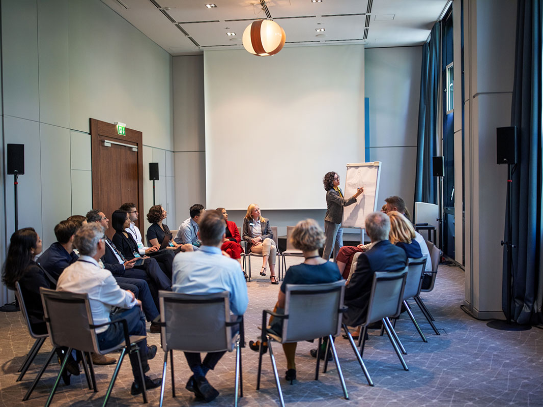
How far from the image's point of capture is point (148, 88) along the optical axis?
977cm

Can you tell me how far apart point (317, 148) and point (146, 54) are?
406cm

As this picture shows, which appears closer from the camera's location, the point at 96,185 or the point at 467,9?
the point at 467,9

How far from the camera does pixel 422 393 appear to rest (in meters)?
3.14

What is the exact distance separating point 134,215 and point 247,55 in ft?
20.0

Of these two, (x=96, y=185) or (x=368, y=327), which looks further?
(x=96, y=185)

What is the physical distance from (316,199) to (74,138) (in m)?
5.22

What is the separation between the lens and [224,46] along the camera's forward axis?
10.3 metres

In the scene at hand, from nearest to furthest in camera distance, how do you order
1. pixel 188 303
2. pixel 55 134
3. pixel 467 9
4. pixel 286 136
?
pixel 188 303 → pixel 467 9 → pixel 55 134 → pixel 286 136

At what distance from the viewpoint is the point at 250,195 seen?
1057 cm

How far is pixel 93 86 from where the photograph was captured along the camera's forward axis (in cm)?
761

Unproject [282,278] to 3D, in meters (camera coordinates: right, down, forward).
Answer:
(0.17, 1.15, 7.32)

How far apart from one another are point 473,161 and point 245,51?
6.77 metres

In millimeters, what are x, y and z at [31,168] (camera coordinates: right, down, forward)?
(-3101, -450, 6144)

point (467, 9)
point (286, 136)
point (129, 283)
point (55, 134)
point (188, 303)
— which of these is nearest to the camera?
point (188, 303)

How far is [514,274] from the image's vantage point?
460 cm

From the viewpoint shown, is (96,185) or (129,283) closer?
(129,283)

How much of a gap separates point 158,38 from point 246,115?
2.41 m

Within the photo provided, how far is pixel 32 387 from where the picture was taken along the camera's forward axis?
125 inches

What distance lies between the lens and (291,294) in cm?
284

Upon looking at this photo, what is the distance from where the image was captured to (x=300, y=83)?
10360mm

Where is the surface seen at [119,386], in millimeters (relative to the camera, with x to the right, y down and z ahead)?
(-1078, 1296, 3363)

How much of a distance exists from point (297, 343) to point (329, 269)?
143cm
